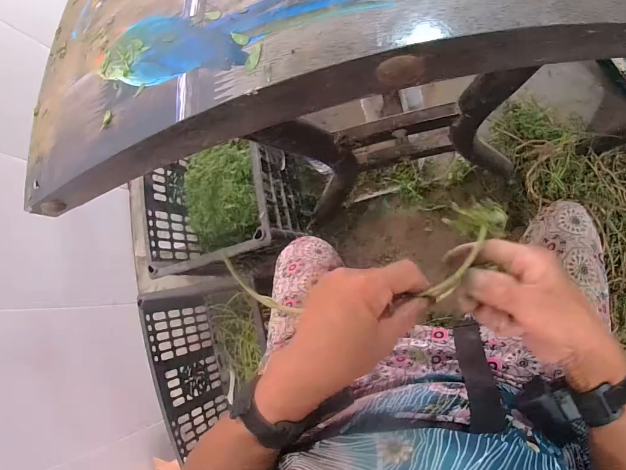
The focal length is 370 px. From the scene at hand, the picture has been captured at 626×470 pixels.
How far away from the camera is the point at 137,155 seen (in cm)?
25.6

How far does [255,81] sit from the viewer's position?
0.203 m

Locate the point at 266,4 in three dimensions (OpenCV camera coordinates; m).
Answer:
(-0.037, -0.152, 0.212)

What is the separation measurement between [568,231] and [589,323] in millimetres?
237

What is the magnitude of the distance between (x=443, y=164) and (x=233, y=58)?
0.783 metres

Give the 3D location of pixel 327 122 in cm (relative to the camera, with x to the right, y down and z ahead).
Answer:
(3.5, -31.7, 100.8)

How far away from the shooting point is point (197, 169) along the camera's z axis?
973mm

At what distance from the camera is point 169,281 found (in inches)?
46.23

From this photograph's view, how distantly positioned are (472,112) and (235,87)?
353mm

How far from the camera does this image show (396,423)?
0.267 meters

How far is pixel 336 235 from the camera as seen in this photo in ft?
3.127

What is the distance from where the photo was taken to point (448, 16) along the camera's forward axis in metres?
0.170

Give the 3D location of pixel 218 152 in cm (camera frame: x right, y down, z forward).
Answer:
(-25.5, -21.4, 94.2)

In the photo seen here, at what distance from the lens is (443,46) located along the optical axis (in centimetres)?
17.9

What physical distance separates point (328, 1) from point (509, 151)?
81.5cm

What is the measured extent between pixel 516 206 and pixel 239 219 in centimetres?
67.8

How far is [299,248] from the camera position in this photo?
564 mm

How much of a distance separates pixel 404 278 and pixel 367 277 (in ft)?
0.084
